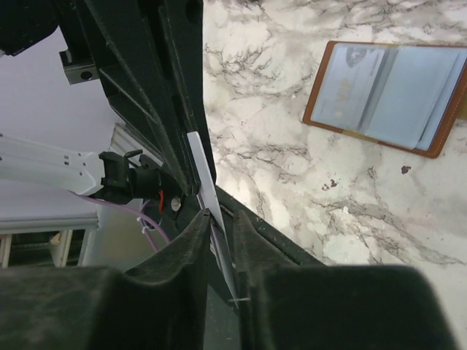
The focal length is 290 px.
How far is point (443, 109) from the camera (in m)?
0.263
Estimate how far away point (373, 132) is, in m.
0.305
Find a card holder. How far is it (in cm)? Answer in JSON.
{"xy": [390, 95], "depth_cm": 29.5}
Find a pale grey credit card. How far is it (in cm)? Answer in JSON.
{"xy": [354, 65], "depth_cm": 32.2}
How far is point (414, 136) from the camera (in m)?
0.278
